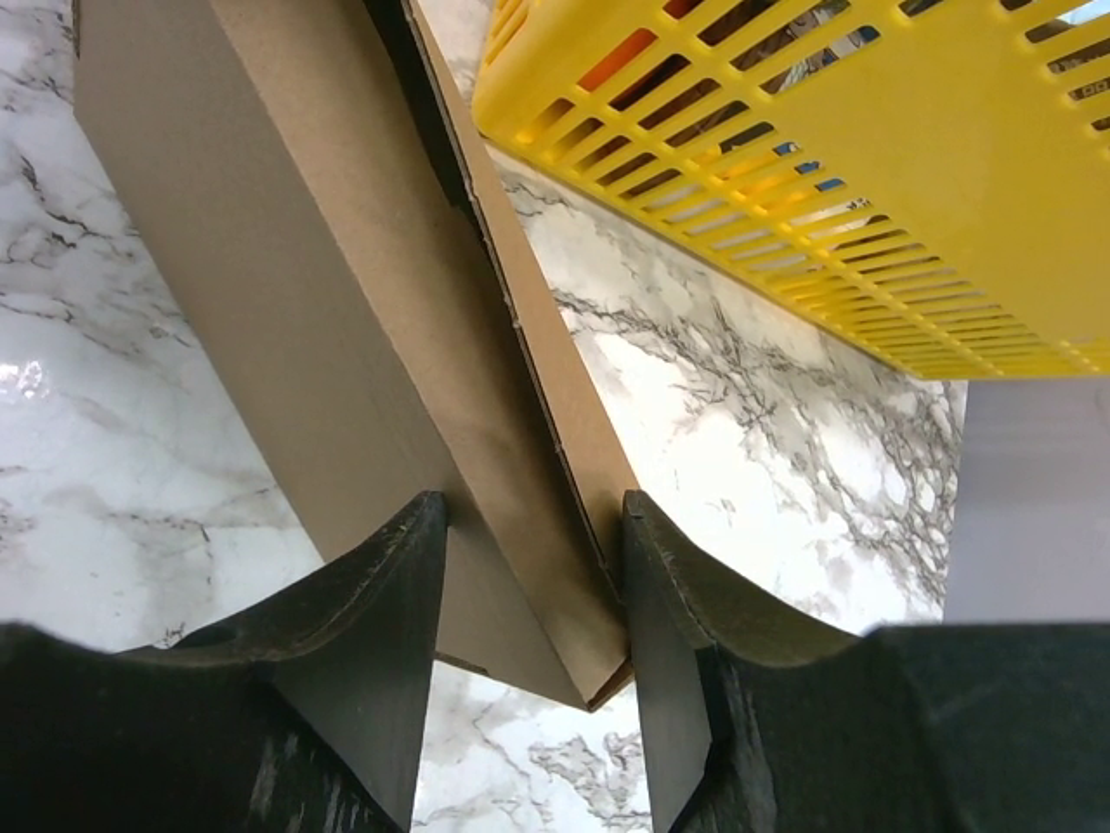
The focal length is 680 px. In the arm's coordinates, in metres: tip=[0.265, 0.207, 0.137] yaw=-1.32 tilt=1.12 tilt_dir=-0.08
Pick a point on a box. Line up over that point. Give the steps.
Box: at (290, 148)
Where the gripper would land: (531, 510)
Gap right in the picture ≈ -0.054 m
Gap up in the picture ≈ 0.067 m
Picture right, in the arm's axes = (cos(yaw), sin(yaw)) = (cos(-1.32), sin(-1.32)) = (0.248, -0.969)
Picture up, in the arm's axes = (-sin(yaw), cos(yaw)) = (0.969, 0.248)
Move = gap right × picture right + gap up × picture up = -0.054 × (0.248, -0.969) + 0.067 × (0.969, 0.248) = (0.052, 0.069) m
Goal = tip + move = (0.265, 0.207) + (0.052, 0.069) = (0.317, 0.276) m
Length of the move = √(0.052² + 0.069²) = 0.086 m
Lined up already (within 0.02 m)? 0.086 ≥ 0.02, so no
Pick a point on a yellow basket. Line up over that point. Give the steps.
Yellow basket: at (911, 195)
Where the gripper would land: (531, 510)
Gap right in the picture ≈ 0.176 m
Gap up in the picture ≈ 0.122 m
Picture right, in the arm's axes = (cos(yaw), sin(yaw)) = (cos(-1.32), sin(-1.32)) = (0.248, -0.969)
Picture up, in the arm's axes = (-sin(yaw), cos(yaw)) = (0.969, 0.248)
Move = gap right × picture right + gap up × picture up = 0.176 × (0.248, -0.969) + 0.122 × (0.969, 0.248) = (0.162, -0.140) m
Goal = tip + move = (0.265, 0.207) + (0.162, -0.140) = (0.427, 0.067) m
Length of the move = √(0.162² + (-0.140)²) = 0.214 m
Lined up already (within 0.02 m)? 0.214 ≥ 0.02, so no
